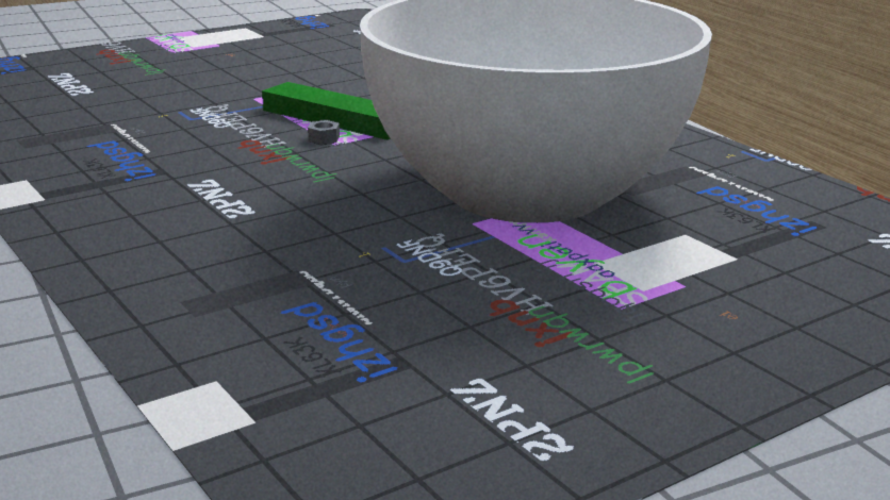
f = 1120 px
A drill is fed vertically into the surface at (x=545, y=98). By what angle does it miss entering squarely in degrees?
~87 degrees
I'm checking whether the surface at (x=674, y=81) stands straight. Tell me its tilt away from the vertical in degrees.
~2 degrees
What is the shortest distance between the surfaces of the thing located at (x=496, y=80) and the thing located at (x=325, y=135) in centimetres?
~5.9 centimeters
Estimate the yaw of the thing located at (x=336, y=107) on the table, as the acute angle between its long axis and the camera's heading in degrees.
~57 degrees
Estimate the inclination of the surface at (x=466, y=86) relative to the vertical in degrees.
~2 degrees
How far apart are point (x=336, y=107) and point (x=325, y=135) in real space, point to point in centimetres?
~2.9 centimeters
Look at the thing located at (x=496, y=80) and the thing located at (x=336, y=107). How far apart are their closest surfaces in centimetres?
~4.2 centimeters
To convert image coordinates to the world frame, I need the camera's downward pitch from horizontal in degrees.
~25 degrees
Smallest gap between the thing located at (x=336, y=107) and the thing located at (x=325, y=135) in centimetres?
~1.2 centimeters
